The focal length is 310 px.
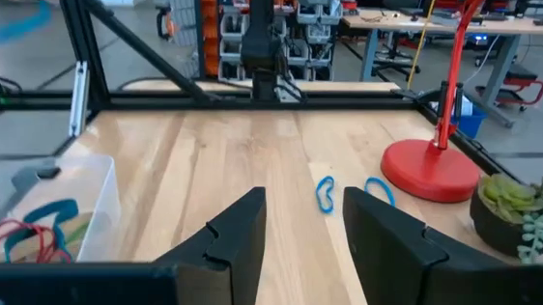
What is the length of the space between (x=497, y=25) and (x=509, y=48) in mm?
376

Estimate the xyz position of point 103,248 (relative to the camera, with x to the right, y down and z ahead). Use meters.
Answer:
(-0.181, 0.104, 0.338)

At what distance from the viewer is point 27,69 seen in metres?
3.04

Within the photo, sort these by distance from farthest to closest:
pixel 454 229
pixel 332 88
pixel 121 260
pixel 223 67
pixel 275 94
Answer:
1. pixel 223 67
2. pixel 332 88
3. pixel 275 94
4. pixel 454 229
5. pixel 121 260

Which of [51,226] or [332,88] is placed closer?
[51,226]

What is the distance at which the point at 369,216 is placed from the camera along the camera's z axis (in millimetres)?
82

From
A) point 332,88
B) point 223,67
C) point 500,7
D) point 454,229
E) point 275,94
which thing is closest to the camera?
point 454,229

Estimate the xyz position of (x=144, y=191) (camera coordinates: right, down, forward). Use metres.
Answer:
(-0.186, 0.057, 0.458)

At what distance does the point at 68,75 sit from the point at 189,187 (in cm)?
320.9

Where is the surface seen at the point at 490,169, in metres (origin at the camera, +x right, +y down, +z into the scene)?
(0.367, 0.028, 0.517)

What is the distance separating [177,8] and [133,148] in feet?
7.80

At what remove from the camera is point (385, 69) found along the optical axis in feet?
11.55

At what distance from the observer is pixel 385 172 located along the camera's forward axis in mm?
508

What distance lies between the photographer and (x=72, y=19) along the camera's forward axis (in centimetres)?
57.2

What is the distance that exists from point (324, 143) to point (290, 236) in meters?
0.24

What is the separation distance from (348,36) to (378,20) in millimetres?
1758

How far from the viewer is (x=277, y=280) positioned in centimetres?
34.2

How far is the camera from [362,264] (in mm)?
88

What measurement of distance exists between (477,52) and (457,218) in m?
4.21

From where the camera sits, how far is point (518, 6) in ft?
9.31

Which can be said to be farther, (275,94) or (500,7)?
(500,7)

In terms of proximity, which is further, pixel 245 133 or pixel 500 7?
pixel 500 7

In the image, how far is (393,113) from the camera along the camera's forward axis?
2.338 feet
